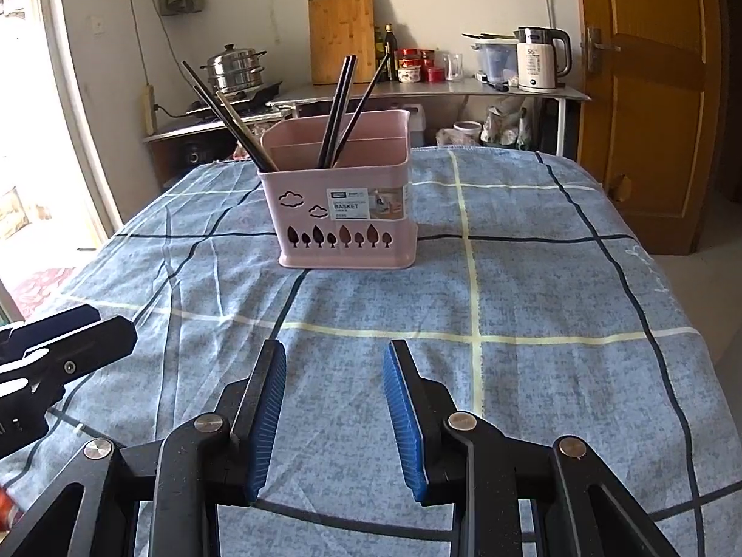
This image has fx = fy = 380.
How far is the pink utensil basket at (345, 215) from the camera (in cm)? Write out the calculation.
Physical size ≈ 14.1 cm
Edges: (266, 198), (410, 188)
Size in the image = sqrt((410 - 266)^2 + (198 - 188)^2) = 144 px
Distance = focal length * physical size / size in the image = 380 * 14.1 / 144 = 37.2 cm
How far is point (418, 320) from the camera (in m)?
0.305
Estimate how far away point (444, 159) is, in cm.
60.2
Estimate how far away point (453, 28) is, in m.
1.379
